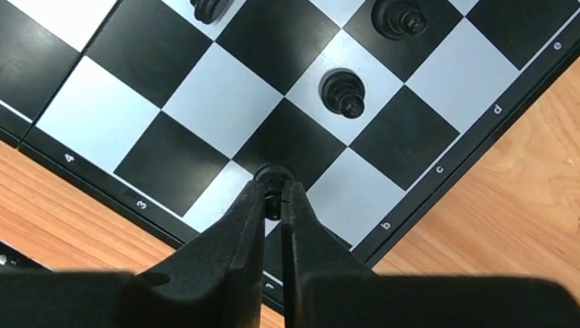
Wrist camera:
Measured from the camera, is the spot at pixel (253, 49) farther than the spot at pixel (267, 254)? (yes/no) No
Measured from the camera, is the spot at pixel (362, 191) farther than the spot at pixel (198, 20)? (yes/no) Yes
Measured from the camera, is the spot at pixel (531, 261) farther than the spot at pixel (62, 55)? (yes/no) Yes
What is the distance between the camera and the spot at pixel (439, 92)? 17.4 cm
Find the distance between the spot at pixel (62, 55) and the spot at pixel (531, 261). 22.4 cm
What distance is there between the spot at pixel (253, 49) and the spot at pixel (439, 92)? 7.1 cm
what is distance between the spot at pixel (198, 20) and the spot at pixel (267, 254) 9.8 cm
